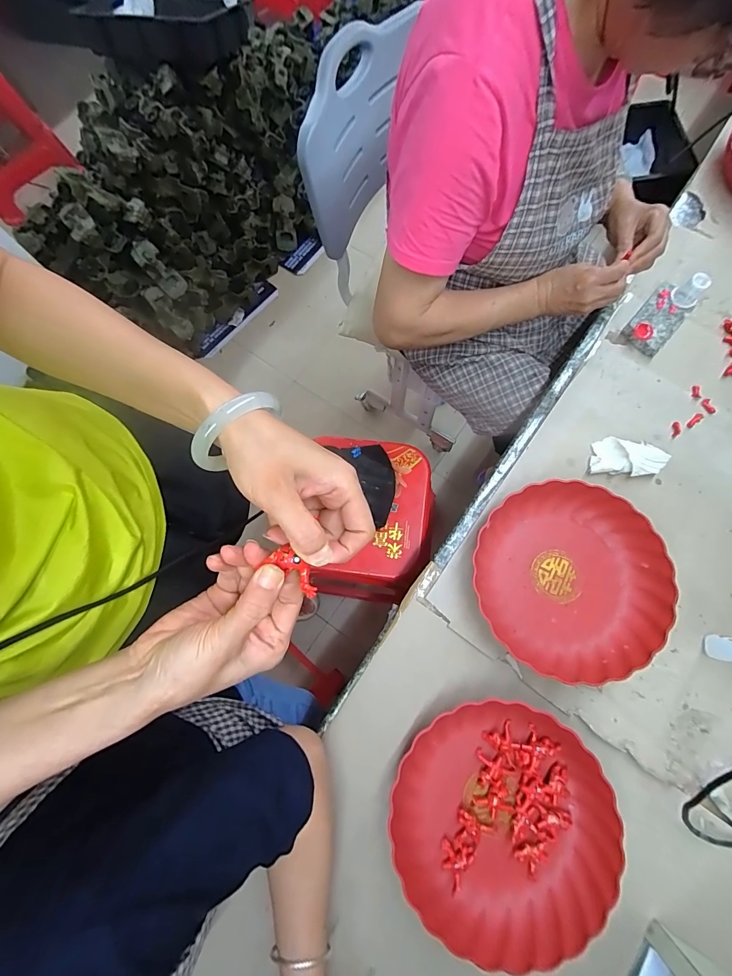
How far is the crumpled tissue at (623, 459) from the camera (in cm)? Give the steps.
Opposite edges: (590, 455), (670, 459)
Real span: about 11.4 cm
Span in the image = sqrt((670 - 590)^2 + (459 - 455)^2) = 80 px
Focal length: about 390 px
Depth = focal length * real span / span in the image = 390 * 11.4 / 80 = 55.6 cm
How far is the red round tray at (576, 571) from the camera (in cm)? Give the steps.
Opposite edges: (576, 480), (576, 685)
Real span: about 26.5 cm
Span in the image = 685 - 480 = 205 px
Depth = focal length * real span / span in the image = 390 * 26.5 / 205 = 50.4 cm
